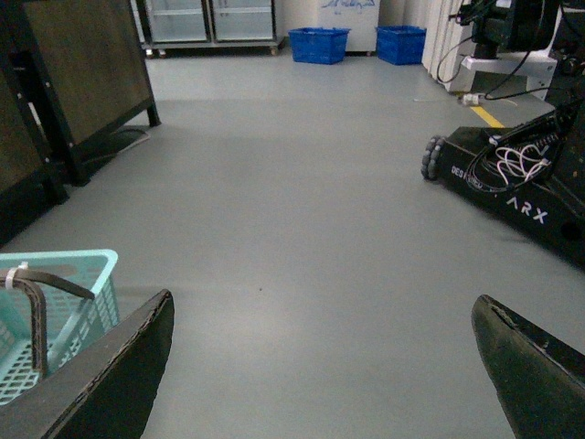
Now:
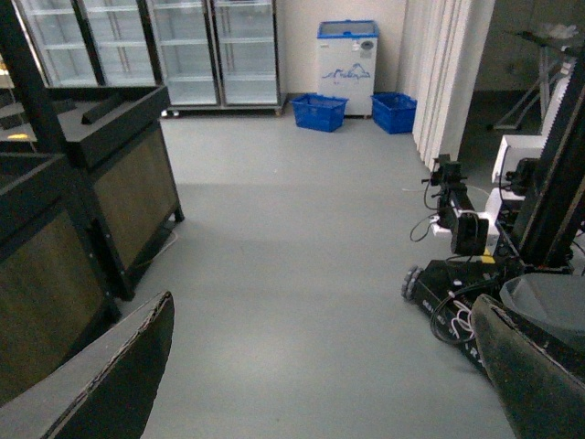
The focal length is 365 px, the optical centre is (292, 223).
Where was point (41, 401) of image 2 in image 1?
on the gripper
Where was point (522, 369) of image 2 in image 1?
on the gripper
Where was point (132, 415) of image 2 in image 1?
on the gripper
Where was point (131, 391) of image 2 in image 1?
on the gripper
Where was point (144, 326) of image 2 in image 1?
on the gripper
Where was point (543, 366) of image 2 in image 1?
on the gripper
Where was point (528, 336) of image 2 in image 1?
on the gripper
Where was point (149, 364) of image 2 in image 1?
on the gripper
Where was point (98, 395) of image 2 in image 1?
on the gripper
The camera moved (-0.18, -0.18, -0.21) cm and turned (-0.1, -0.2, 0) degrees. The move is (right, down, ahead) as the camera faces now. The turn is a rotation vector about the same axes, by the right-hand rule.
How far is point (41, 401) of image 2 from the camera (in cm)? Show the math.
Match in image 1: it moves with the camera, so can't triangulate
Estimated depth ≈ 6.2 cm
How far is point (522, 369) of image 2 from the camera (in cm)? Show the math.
Match in image 1: it moves with the camera, so can't triangulate
Estimated depth ≈ 8.1 cm
